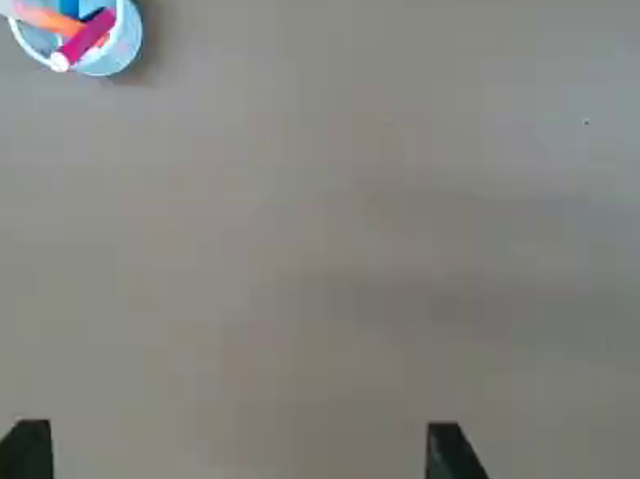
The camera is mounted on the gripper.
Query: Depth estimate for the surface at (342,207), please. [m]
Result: roughly 0.617 m
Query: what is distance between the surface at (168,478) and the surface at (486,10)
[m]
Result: roughly 0.556 m
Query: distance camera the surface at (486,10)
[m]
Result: roughly 0.597 m
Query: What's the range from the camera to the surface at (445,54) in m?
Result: roughly 0.601 m
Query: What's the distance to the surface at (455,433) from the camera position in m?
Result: roughly 0.134 m
